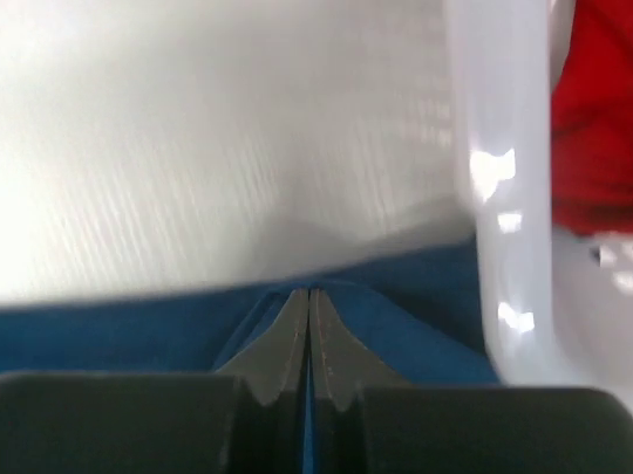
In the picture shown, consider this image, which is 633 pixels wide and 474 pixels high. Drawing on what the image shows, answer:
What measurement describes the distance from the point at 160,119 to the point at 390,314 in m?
0.127

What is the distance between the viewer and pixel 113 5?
177mm

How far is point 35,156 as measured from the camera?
0.196 m

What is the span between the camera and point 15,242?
209 mm

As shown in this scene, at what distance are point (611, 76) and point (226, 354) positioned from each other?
0.612 ft

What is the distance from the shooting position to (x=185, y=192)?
0.199 metres

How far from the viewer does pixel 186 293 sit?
8.32 inches

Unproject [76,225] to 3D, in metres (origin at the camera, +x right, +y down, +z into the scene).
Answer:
(-0.109, -0.005, 0.205)

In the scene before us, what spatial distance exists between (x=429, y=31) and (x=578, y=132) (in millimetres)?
67

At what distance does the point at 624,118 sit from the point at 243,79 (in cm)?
14.0

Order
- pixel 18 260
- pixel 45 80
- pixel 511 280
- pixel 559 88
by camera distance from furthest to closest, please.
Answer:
pixel 18 260 → pixel 45 80 → pixel 559 88 → pixel 511 280

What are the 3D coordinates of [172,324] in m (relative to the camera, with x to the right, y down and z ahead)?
(-0.067, 0.041, 0.212)

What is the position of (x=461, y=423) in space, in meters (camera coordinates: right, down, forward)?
(0.010, 0.013, 0.032)

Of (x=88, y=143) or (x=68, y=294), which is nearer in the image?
(x=88, y=143)

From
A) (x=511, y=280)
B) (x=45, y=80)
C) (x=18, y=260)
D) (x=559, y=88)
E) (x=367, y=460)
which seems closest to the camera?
(x=367, y=460)

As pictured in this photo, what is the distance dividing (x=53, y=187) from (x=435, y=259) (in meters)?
0.171

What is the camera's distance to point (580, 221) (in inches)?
6.38

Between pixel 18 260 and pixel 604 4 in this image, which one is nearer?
pixel 604 4

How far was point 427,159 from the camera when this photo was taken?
19.3cm

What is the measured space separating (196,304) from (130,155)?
0.238 feet

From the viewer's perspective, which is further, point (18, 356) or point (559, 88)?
point (18, 356)

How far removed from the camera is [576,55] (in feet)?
0.524

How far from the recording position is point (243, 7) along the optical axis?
176 millimetres
